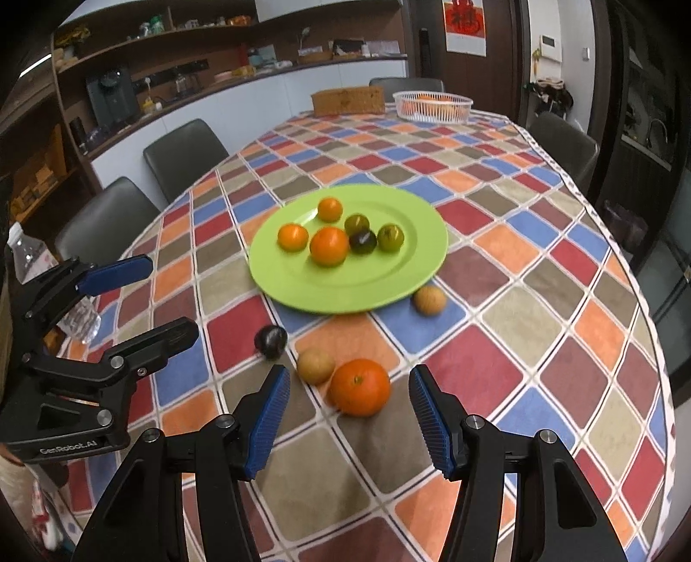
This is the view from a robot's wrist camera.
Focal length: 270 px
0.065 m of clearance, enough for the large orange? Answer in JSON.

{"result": true}

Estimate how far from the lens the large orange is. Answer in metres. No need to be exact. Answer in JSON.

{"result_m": 0.16}

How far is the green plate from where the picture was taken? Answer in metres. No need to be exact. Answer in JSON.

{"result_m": 0.25}

